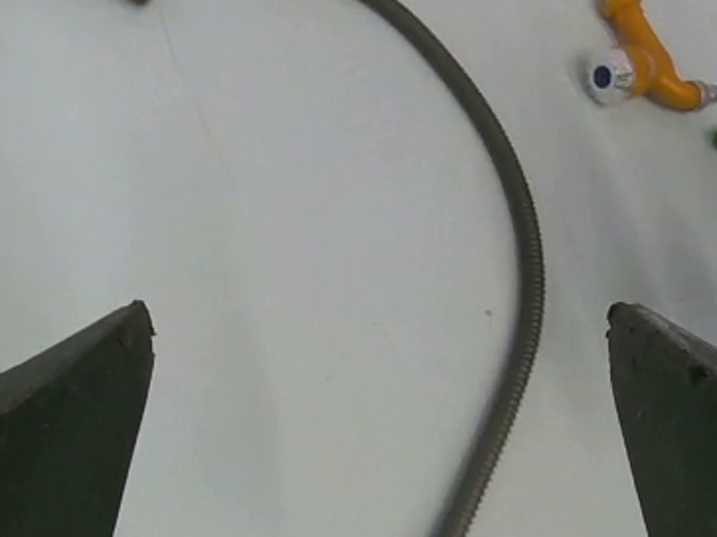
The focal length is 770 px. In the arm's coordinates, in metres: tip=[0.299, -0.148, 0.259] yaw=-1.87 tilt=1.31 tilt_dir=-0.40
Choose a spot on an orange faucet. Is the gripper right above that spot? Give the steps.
Orange faucet: pixel (648, 72)
Going straight down, the gripper lands at: (210, 467)
Gap right in the image ≈ 0.263 m
Gap up in the image ≈ 0.259 m
Image right, in the arm's axes = (cos(yaw), sin(yaw)) = (cos(-1.87), sin(-1.87)) = (-0.295, -0.956)
Image up, in the arm's axes = (-sin(yaw), cos(yaw)) = (0.956, -0.295)
Move = gap right × image right + gap up × image up = 0.263 × (-0.295, -0.956) + 0.259 × (0.956, -0.295) = (0.170, -0.328) m
Target = tip + move = (0.299, -0.148) + (0.170, -0.328) = (0.469, -0.476) m
Distance to move = √(0.170² + (-0.328)²) = 0.369 m
Lined up (within 0.02 m)? 0.369 ≥ 0.02, so no
